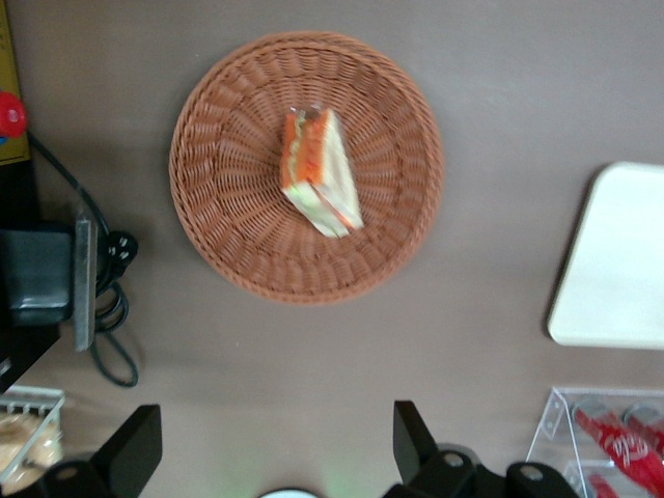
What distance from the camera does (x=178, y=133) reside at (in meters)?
0.406

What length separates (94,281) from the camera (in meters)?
0.433

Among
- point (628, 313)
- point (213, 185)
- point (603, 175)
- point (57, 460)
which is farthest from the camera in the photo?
point (628, 313)

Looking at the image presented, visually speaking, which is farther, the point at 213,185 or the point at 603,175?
the point at 603,175

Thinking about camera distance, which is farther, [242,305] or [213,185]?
[242,305]

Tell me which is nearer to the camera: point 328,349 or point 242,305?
point 242,305

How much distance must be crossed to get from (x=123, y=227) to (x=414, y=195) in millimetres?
350

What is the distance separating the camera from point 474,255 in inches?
21.30

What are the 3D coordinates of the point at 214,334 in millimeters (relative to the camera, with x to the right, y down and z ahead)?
(-165, 110, 548)

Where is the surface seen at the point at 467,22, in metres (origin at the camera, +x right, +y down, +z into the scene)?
(0.146, -0.256, 0.441)

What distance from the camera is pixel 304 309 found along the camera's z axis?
21.54 inches

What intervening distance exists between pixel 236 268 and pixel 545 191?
0.402 metres

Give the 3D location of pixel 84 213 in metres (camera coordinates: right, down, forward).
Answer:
(-0.297, -0.049, 0.474)

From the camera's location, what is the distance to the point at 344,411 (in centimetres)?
61.4

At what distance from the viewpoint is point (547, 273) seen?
560 mm

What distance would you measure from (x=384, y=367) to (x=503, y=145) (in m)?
0.344

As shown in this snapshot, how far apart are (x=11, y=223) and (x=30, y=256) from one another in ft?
0.124

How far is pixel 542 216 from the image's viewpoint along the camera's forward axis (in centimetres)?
52.9

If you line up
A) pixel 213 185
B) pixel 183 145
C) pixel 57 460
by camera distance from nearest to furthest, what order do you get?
pixel 183 145, pixel 213 185, pixel 57 460

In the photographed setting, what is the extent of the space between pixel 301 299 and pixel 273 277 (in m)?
0.043

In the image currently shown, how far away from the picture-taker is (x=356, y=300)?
0.549m

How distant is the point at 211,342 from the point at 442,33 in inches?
18.86

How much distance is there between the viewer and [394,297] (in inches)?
21.72
